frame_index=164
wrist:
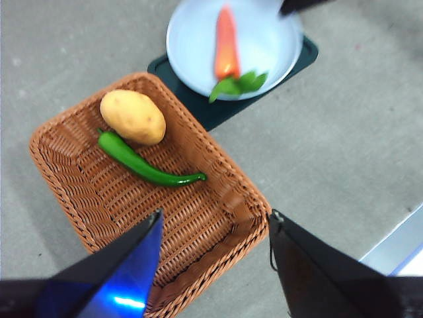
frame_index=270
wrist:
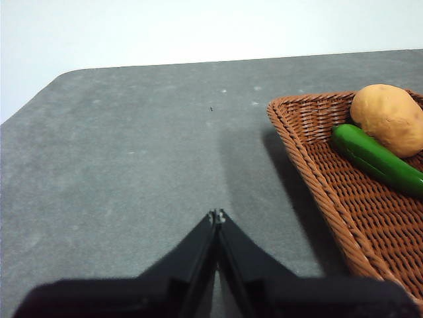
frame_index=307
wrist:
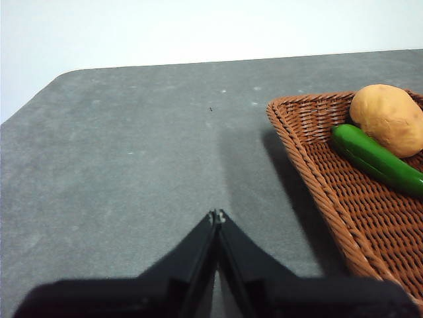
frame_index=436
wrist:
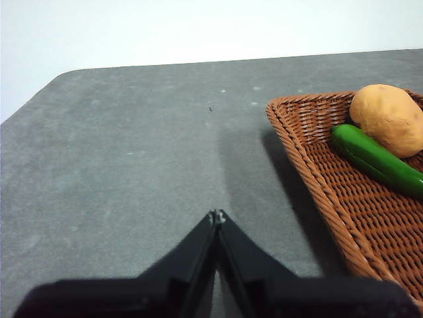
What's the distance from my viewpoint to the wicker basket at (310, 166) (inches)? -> Roughly 9.9 in from the viewpoint.
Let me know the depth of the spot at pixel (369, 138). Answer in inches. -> Its depth is about 12.9 in.
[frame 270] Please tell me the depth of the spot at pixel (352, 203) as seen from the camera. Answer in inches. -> About 11.3 in.
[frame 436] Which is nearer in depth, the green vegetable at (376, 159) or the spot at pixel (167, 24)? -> The green vegetable at (376, 159) is in front.
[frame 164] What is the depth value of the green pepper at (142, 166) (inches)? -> About 15.8 in from the camera.
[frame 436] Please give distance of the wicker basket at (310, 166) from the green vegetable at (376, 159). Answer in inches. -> That's roughly 3.9 in.
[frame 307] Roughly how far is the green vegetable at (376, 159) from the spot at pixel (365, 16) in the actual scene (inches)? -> Roughly 22.6 in in a straight line.
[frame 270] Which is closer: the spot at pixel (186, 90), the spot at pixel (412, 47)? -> The spot at pixel (186, 90).
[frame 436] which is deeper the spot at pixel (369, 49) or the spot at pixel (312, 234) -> the spot at pixel (369, 49)
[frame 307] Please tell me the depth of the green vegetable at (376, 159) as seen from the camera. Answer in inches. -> The camera is 12.0 in from the green vegetable at (376, 159).
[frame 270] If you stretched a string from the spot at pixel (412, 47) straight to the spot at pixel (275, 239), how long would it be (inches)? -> I get 30.2 in.
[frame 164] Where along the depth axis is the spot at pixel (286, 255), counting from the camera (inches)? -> Close to 4.3 in.
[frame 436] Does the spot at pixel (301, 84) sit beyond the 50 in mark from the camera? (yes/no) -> No
